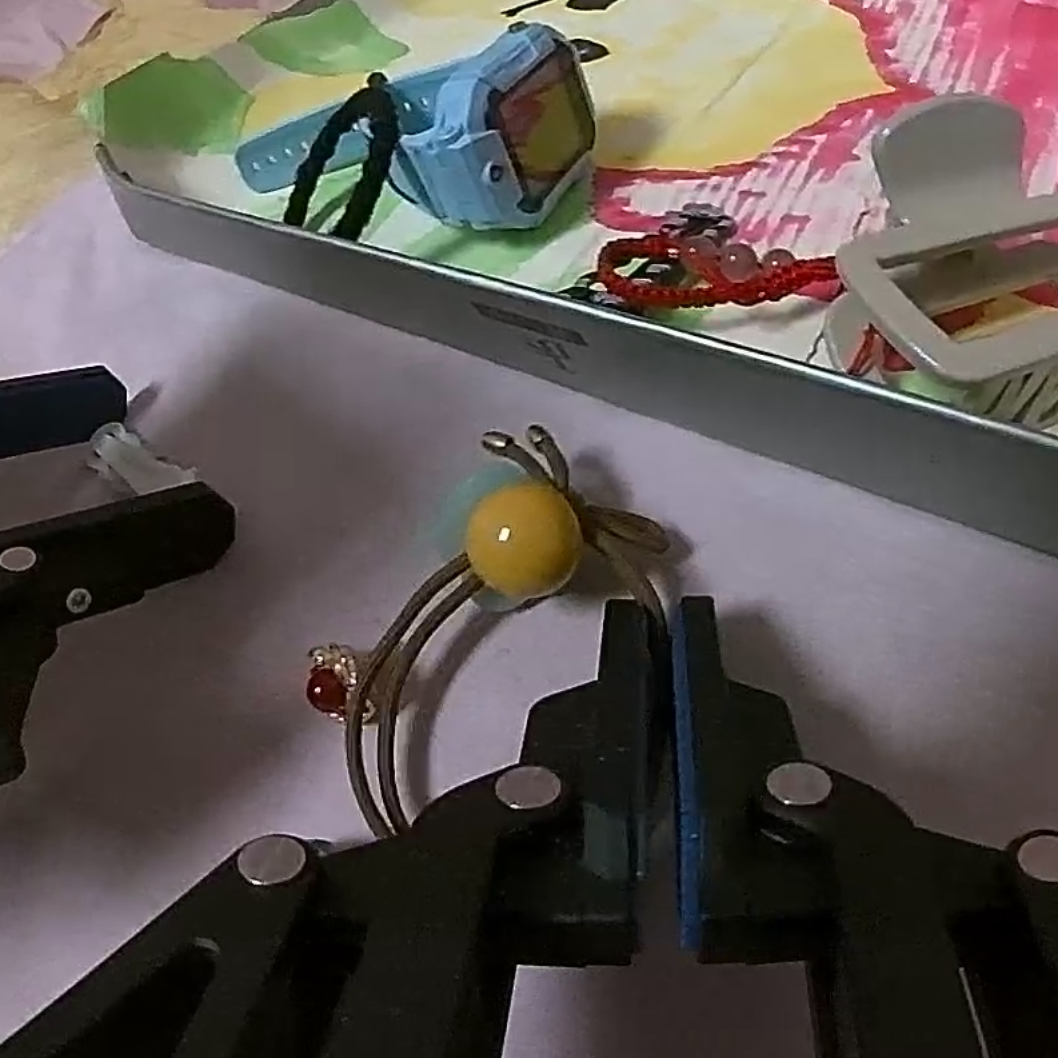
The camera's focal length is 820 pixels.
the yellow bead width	17 mm
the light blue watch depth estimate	172 mm
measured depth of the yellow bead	120 mm
